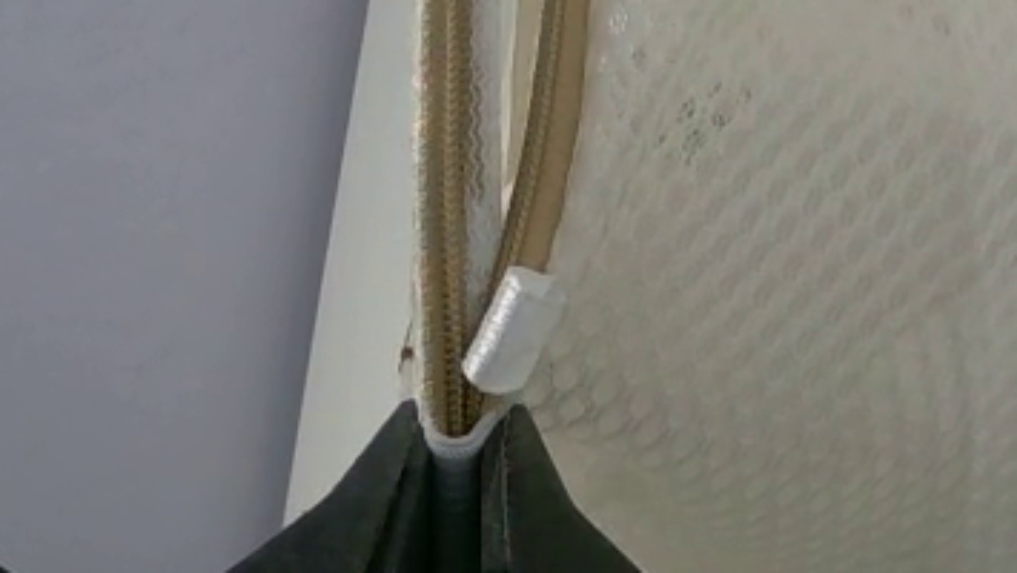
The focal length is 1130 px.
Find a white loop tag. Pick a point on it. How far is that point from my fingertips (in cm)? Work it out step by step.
Where the fingertips would meet: at (464, 432), depth: about 14.9 cm
White loop tag: at (514, 328), depth: about 12.1 cm
Ahead = object depth - fingertip depth = 12.1 - 14.9 = -2.8 cm
Right of the fingertips: about 0.6 cm
Down from the fingertips: about -1.5 cm
Straight-line distance = sqrt(ahead^2 + right^2 + down^2) = sqrt((-2.8)^2 + 0.6^2 + (-1.5)^2) = 3.2 cm
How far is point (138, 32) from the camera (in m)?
0.784
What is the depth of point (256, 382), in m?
0.805
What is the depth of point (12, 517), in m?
0.736
